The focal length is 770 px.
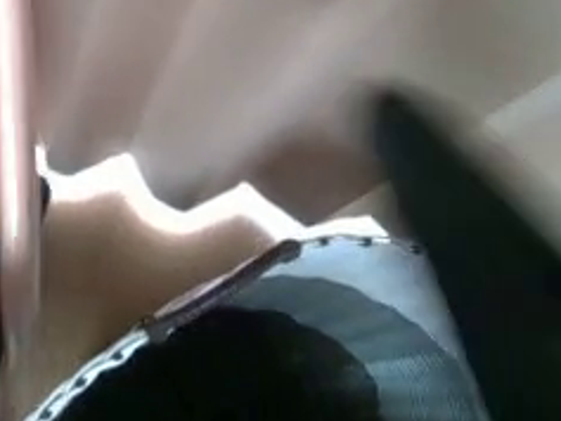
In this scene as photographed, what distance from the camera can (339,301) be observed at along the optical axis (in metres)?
0.89

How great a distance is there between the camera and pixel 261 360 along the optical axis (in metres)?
0.99

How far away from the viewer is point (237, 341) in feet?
3.23

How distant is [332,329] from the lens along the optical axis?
37.43 inches
